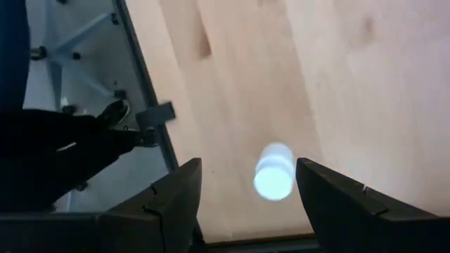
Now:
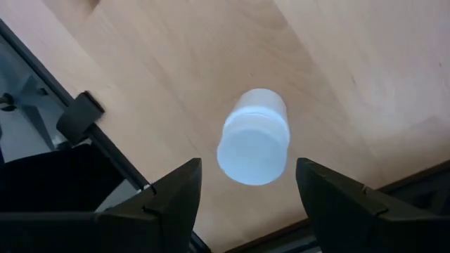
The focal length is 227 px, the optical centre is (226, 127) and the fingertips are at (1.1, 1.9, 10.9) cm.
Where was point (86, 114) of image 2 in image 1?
[162, 116]
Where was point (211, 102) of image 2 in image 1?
[250, 141]
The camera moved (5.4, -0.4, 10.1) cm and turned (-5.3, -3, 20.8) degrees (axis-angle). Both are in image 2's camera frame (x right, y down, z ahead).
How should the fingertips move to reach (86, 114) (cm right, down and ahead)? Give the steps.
Same point in image 1: (162, 116)
Lens distortion: small
With the camera's turn undone = (162, 116) rotated by (5.3, 3, -20.8) degrees = (171, 117)
Shift in x = 171 - 86 = 85 px
Pixels from centre = 171 - 226 = -55 px
Depth = (focal length * move right - pixels from centre * move ahead) / shift = (227 * 5.4 - (-55) * 10.1) / 85 = (1225.8 - (-555.5)) / 85 = 1781.3 / 85 = 21.0 cm
Right of the camera = (x - centre x) * depth / focal length = (86 - 226) * 21.0 / 227 = -13.0 cm
Down from the camera = (y - centre y) * depth / focal length = (114 - 127) * 21.0 / 227 = -1.2 cm
From the fingertips = (right, down, depth) - fingertips = (-13.0, -1.2, 21.0) - (1.1, 1.9, 10.9) = (-14.1, -3.1, 10.1) cm
Between the fingers? no
